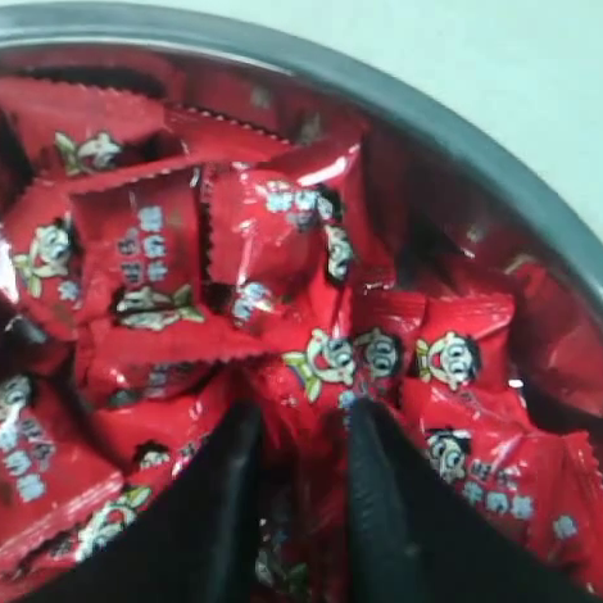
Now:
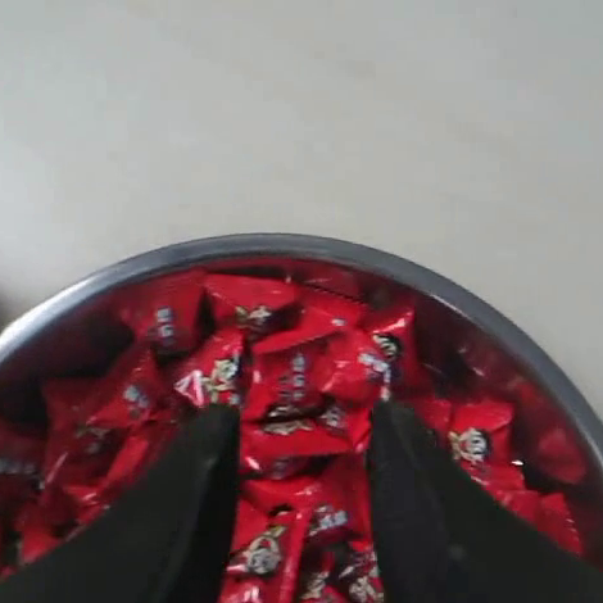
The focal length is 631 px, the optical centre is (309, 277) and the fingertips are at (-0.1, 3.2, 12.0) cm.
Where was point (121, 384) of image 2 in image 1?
out of view
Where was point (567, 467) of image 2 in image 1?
[595, 392]
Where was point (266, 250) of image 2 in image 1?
[98, 33]
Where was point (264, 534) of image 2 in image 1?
[117, 502]
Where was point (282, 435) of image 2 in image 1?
[153, 330]
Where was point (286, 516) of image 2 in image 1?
[157, 462]
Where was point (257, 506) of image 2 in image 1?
[110, 451]
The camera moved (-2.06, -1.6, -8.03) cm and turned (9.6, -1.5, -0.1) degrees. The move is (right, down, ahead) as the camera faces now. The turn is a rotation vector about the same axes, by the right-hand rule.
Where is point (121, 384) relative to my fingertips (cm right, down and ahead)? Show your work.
In image 1: out of view, so can't triangulate
Estimated depth ≈ 19.7 cm
Right of the camera = (x − centre x) × depth ÷ focal length = (121 − 309) × 19.7 ÷ 631 = -5.9 cm
Down from the camera = (y − centre y) × depth ÷ focal length = (384 − 277) × 19.7 ÷ 631 = 3.3 cm
From the fingertips = (right, down, depth) − fingertips = (-5.9, 3.3, 19.7) − (-0.1, 3.2, 12.0) = (-5.8, 0.1, 7.7) cm
Would closing now pinch that exact spot? no
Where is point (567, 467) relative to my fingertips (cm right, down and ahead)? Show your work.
In image 1: (595, 392)
Lens distortion: small
Without the rotation = (595, 392) rotated by (-9.6, 1.5, 0.1) degrees = (629, 509)
Parallax in x = 629 − 567 = 62 px
Pixels from centre = 629 − 309 = 320 px
Depth = (focal length × move right − pixels from centre × move ahead) ÷ parallax = (631 × (-2.06) − 320 × (-8.03)) ÷ 62 = (-1299.86 − (-2569.6)) ÷ 62 = 1269.74 ÷ 62 = 20.5 cm
Right of the camera = (x − centre x) × depth ÷ focal length = (567 − 309) × 20.5 ÷ 631 = 8.4 cm
Down from the camera = (y − centre y) × depth ÷ focal length = (467 − 277) × 20.5 ÷ 631 = 6.2 cm
From the fingertips = (right, down, depth) − fingertips = (8.4, 6.2, 20.5) − (-0.1, 3.2, 12.0) = (8.5, 3.0, 8.5) cm
Would closing now pinch that exact spot? no
